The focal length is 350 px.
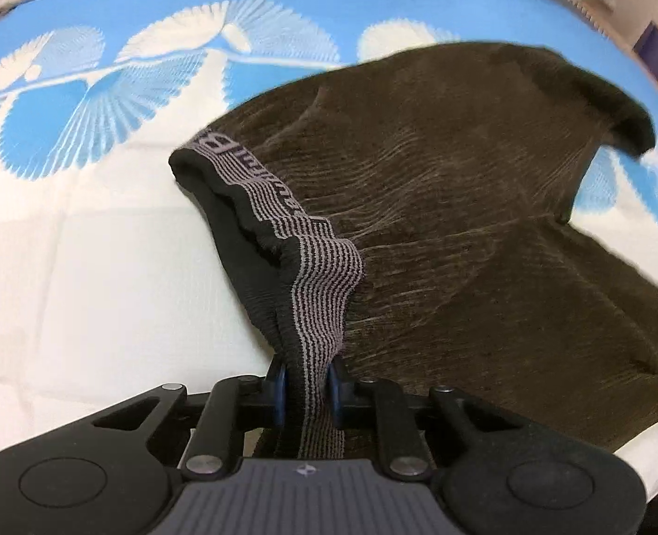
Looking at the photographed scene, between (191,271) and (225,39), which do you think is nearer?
(191,271)

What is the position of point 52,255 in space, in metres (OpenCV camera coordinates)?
(-0.233, -0.013, 0.225)

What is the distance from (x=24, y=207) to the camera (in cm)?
23.4

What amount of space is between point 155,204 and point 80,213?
73 millimetres

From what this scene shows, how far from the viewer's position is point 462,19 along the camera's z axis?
47.5cm

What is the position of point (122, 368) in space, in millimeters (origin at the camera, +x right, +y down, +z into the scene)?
(-147, 71, 209)

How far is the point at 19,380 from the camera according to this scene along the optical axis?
0.610 feet

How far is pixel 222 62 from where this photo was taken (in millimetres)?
329

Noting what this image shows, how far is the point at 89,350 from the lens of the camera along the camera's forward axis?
0.683ft

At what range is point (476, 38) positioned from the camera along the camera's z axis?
45.4cm

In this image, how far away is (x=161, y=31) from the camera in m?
0.342

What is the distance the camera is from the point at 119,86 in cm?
29.8

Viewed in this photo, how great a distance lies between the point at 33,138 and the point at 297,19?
0.364 metres

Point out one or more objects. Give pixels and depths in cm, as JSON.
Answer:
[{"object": "bed sheet", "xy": [62, 271], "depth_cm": 22.3}]

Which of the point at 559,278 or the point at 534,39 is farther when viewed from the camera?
the point at 534,39

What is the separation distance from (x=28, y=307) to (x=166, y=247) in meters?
0.139

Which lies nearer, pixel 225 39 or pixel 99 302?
pixel 99 302

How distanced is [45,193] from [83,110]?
0.354 feet
